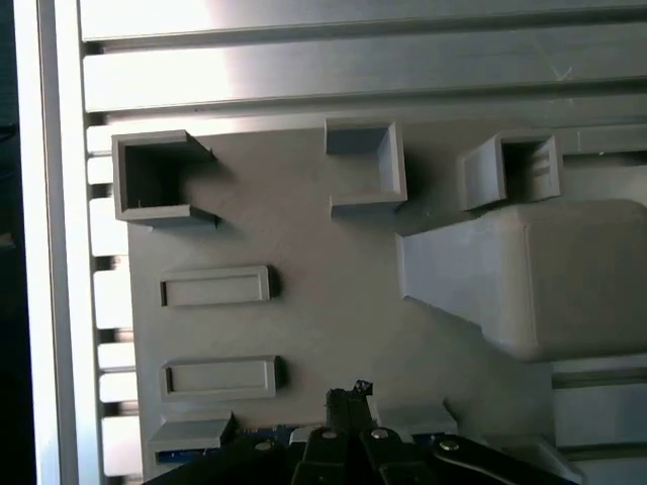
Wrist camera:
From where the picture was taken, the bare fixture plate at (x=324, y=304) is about 20.9 cm away.
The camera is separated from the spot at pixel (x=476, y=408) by 20.9 cm.
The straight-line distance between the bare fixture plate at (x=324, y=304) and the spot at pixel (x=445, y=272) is 8.7 cm.
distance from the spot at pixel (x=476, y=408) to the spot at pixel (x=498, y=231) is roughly 16.7 cm
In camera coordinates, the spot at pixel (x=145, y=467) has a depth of 20.9 cm.
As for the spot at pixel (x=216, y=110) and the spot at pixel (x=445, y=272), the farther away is the spot at pixel (x=216, y=110).
